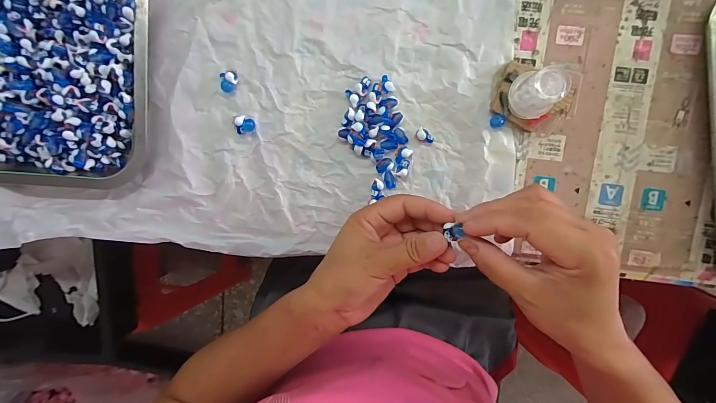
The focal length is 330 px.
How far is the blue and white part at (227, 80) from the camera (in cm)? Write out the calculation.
Edge pixels: (229, 69), (229, 93)
Real size ≈ 2.3 cm
Size in the image = 93 − 69 = 24 px
Distance from the camera = focal length × real size / size in the image = 330 × 2.3 / 24 = 31.6 cm
